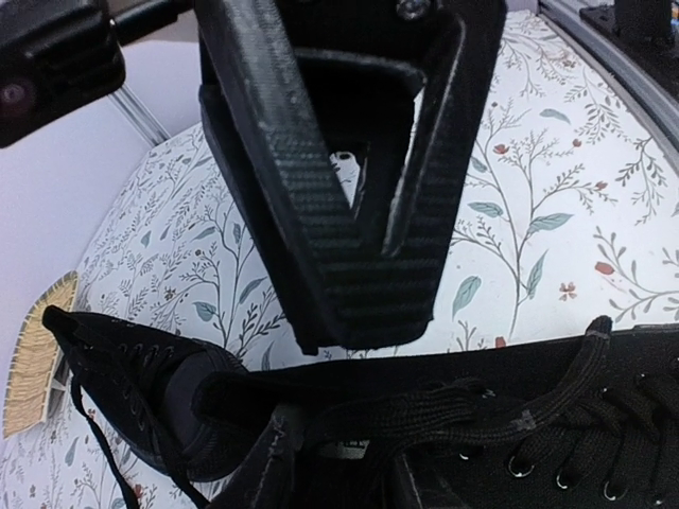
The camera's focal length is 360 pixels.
Query: Which way must the shoe at 140,371 move to reach the flowered table cover at 564,239, left or right?
A: right
B: left
Result: A: right
Query: Is the flowered table cover at 564,239 down or up from the shoe at 140,371 as it appears in the image?
A: up
B: down
Result: A: up
Query: Would a 3 centimetres advance along the gripper axis move the fingertips beyond the level of the shoe at 140,371?
A: Yes
B: No
Result: B: No
Query: gripper goes 6 centimetres forward, fingertips past the flowered table cover at 564,239?
A: Yes
B: No
Result: B: No
